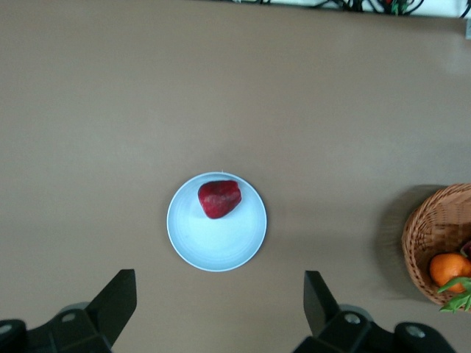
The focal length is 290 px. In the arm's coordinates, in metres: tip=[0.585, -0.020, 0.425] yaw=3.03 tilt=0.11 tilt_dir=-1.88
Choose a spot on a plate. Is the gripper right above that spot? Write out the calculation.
Plate: pixel (216, 245)
Spot straight below the gripper: (229, 214)
Gap right in the picture ≈ -0.027 m
Gap up in the picture ≈ -0.063 m
Picture right, in the arm's axes = (cos(yaw), sin(yaw)) = (cos(3.03), sin(3.03)) = (-0.994, 0.111)
Picture up, in the arm's axes = (-sin(yaw), cos(yaw)) = (-0.111, -0.994)
Move = gap right × picture right + gap up × picture up = -0.027 × (-0.994, 0.111) + (-0.063) × (-0.111, -0.994) = (0.034, 0.060) m
Goal = tip + move = (0.585, -0.020) + (0.034, 0.060) = (0.619, 0.040) m
Distance to move = √(0.034² + 0.060²) = 0.069 m
Lined up (within 0.02 m)? 0.069 ≥ 0.02, so no
